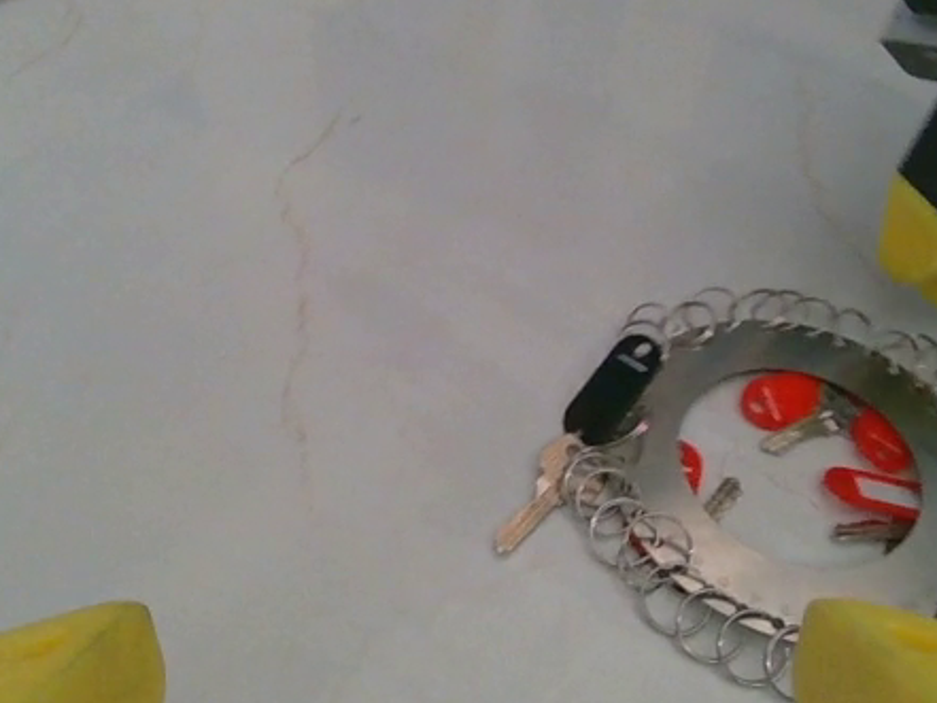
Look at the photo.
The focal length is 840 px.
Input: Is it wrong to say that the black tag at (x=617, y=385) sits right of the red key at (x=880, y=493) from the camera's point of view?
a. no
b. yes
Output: b
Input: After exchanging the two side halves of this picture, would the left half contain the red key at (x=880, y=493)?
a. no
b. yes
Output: b
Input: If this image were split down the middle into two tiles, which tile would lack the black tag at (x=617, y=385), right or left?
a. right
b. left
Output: b
